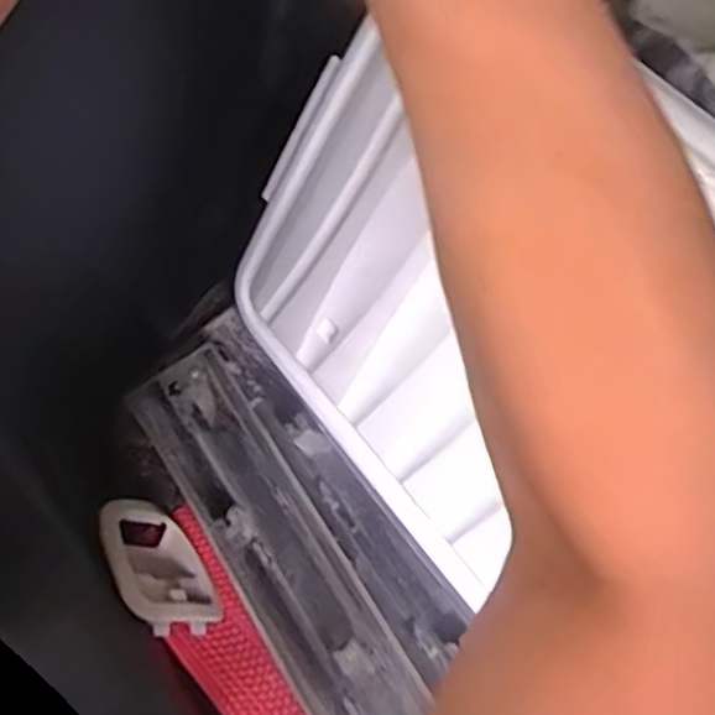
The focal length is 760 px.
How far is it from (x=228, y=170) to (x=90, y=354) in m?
0.264

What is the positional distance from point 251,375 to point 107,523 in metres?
0.238

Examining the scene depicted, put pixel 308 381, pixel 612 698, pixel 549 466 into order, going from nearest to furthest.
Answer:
pixel 612 698, pixel 549 466, pixel 308 381

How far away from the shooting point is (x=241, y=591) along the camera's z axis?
74.5 centimetres

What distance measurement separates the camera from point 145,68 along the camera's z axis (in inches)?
29.43

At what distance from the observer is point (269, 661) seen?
0.740 meters

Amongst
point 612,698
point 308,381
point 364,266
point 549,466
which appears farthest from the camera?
point 308,381

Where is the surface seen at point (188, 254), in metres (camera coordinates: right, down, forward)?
(-0.194, -0.119, 0.872)

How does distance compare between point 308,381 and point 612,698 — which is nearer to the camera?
point 612,698

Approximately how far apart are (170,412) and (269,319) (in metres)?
0.157

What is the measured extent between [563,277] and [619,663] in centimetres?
10.1

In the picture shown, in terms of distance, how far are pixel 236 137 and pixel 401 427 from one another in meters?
0.361

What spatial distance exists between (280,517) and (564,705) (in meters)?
0.574

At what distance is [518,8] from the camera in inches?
7.79

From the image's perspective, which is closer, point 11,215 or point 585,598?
point 585,598

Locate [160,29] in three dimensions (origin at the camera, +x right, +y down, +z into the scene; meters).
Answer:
(-0.189, -0.314, 0.727)

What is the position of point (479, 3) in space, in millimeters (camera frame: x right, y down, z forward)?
(32, -93, 200)

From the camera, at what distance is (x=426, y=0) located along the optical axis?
0.206m

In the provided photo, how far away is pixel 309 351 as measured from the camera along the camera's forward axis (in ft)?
2.544

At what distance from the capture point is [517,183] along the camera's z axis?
20.5cm

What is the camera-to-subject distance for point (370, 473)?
74.8 centimetres

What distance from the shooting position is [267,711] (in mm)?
719

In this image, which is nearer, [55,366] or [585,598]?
[585,598]
